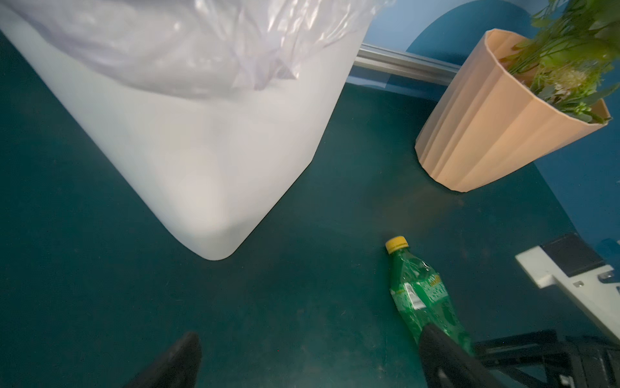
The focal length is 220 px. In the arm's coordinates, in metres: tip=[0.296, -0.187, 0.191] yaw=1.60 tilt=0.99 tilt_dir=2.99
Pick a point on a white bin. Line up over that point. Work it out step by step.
White bin: pixel (211, 158)
Where the gripper would land: (262, 337)
Offset right in the image ≈ -0.051 m
Offset up in the image ≈ 0.076 m
Image right, in the arm's axes = (cos(yaw), sin(yaw)) = (cos(1.60), sin(1.60)) = (-0.029, 1.000)
Image up, in the arm's axes = (-sin(yaw), cos(yaw)) = (-1.000, -0.029)
Move = offset right · image right + offset up · image up = -0.051 · (-0.029, 1.000) + 0.076 · (-1.000, -0.029) = (-0.075, -0.053) m
New position = tip + move = (0.296, -0.187) + (-0.075, -0.053) = (0.221, -0.240) m
Length of the move = √((-0.075)² + (-0.053)²) = 0.092 m
Lined up before moving (within 0.02 m)? 0.092 ≥ 0.02, so no
